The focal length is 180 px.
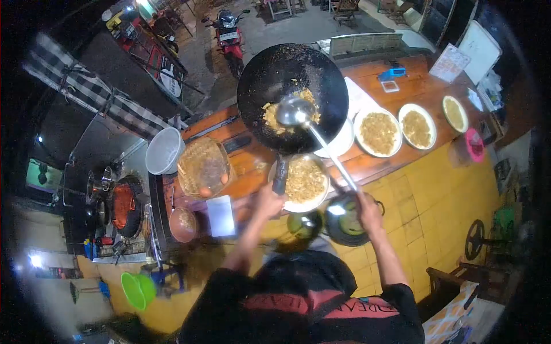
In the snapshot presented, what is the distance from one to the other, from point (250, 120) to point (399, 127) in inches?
23.74

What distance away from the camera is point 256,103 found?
0.532 meters

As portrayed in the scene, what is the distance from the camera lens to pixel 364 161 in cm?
60.6

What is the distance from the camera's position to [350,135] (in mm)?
616

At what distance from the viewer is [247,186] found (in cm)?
67.1

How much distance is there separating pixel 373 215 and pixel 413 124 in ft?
1.571

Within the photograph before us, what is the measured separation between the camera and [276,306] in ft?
0.727

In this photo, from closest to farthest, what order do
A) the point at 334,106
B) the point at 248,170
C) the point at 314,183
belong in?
the point at 334,106 → the point at 314,183 → the point at 248,170

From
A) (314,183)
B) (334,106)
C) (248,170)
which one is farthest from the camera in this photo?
(248,170)

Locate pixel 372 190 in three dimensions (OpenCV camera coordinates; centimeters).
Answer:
(79.1, 16.1, 123.0)

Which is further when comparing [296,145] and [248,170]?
[248,170]

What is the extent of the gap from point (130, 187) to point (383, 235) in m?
1.416

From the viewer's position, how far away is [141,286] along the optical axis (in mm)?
789

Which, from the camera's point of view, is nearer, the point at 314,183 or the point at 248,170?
the point at 314,183

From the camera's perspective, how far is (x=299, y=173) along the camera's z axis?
2.040 ft

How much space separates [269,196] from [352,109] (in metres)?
0.506

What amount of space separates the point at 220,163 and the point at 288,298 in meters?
0.577

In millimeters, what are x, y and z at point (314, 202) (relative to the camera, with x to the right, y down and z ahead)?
(151, 115, 612)

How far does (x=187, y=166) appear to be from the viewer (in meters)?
0.711

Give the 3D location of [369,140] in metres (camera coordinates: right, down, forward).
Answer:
(0.377, -0.112, 0.600)

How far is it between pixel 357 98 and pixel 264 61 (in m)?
0.446

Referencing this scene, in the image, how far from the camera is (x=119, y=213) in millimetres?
935
